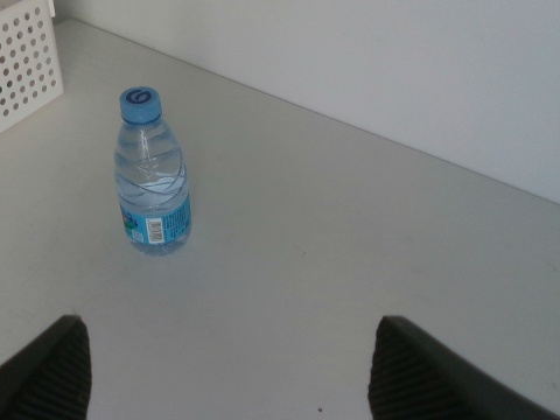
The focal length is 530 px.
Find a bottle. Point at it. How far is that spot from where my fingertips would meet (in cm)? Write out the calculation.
Where the fingertips would meet: at (234, 349), depth: about 11.9 cm
Bottle: at (149, 159), depth: about 43.1 cm
Forward = object depth - fingertip depth = 43.1 - 11.9 = 31.2 cm
Right of the fingertips: about -5.2 cm
Down from the fingertips: about -7.2 cm
Distance = sqrt(forward^2 + right^2 + down^2) = sqrt(31.2^2 + (-5.2)^2 + (-7.2)^2) = 32.4 cm
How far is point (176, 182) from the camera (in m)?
0.46
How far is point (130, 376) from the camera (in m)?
0.43
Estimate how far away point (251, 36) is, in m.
0.66
